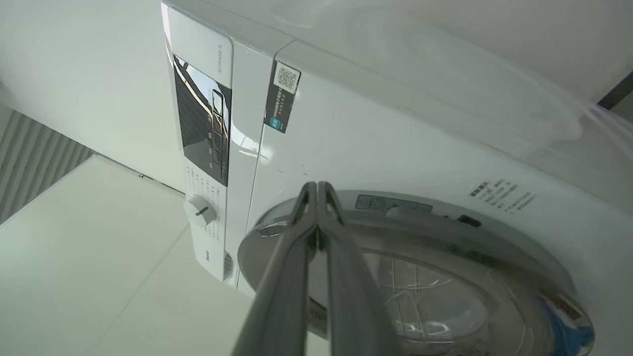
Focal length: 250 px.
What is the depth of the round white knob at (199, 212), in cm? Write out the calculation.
Physical size ≈ 5.2 cm
Edge pixels: (189, 199), (208, 224)
Size in pixels = √((208 - 189)² + (224 - 199)²) = 31 px
Depth = focal length × physical size / size in pixels = 250 × 5.2 / 31 = 41.9 cm
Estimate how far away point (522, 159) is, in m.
0.199
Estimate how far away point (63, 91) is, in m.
1.269
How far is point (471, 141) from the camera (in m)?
0.199
